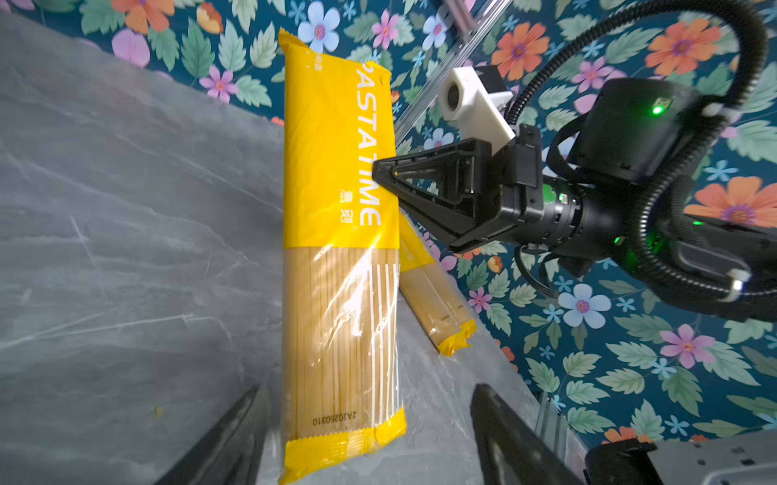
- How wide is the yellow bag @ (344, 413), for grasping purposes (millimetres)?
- 78 millimetres
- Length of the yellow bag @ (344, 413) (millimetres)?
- 255 millimetres
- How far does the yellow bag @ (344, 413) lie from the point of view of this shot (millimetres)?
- 162 millimetres
